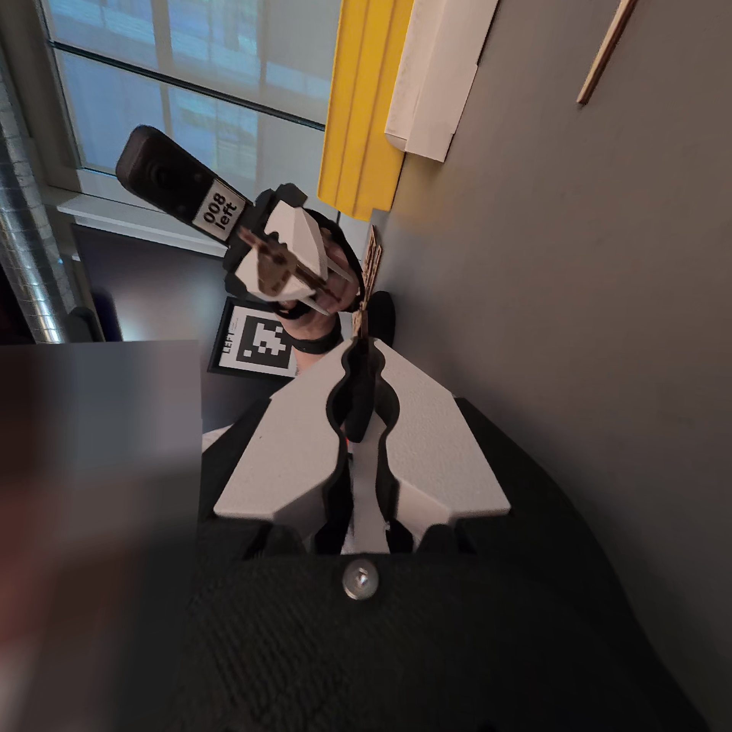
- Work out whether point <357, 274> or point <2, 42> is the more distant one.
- Point <2, 42>
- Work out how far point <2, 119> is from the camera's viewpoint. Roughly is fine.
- About 175 centimetres
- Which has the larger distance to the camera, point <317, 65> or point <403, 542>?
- Point <317, 65>
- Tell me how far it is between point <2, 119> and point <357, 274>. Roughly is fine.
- About 285 centimetres
